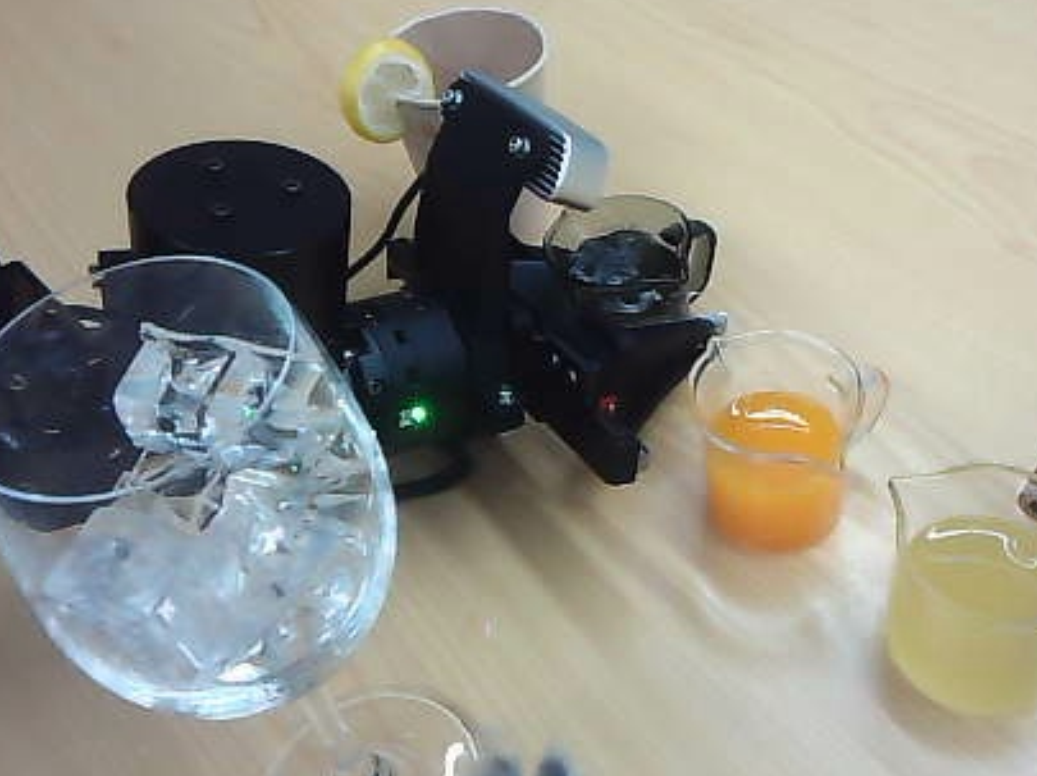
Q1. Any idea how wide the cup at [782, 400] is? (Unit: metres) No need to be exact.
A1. 0.05 metres.

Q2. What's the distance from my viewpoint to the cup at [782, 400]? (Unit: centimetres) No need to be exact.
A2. 41 centimetres.

